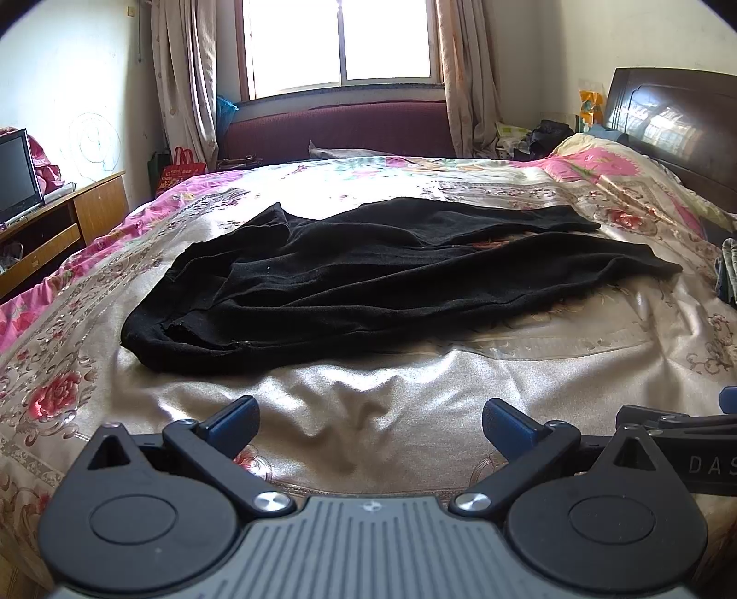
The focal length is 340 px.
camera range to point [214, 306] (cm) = 34.6
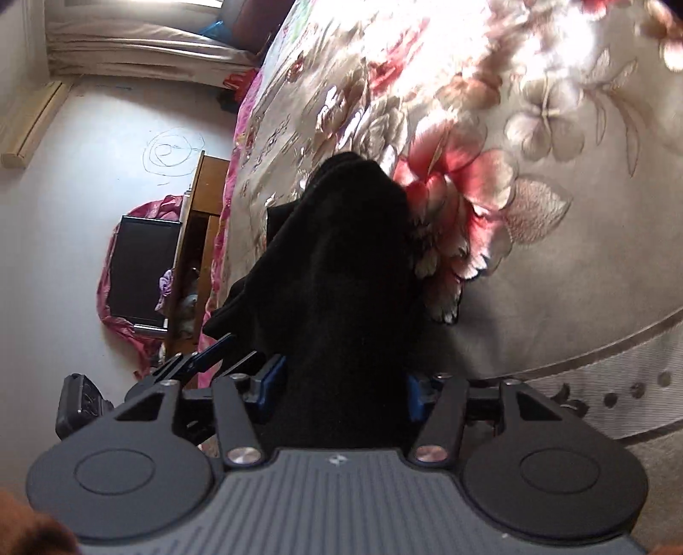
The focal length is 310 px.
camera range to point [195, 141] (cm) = 207.7
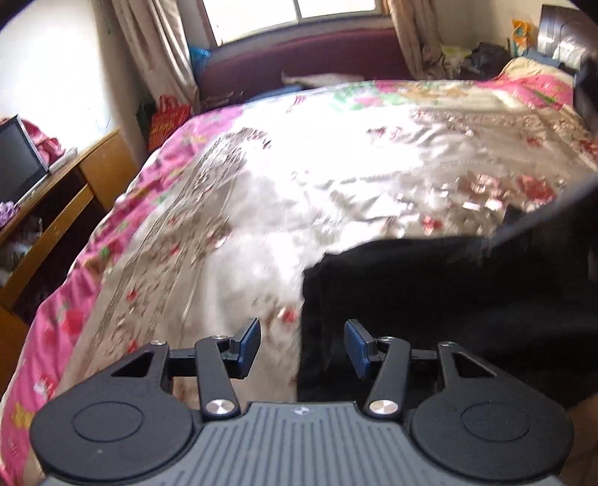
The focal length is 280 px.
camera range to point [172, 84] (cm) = 167.0
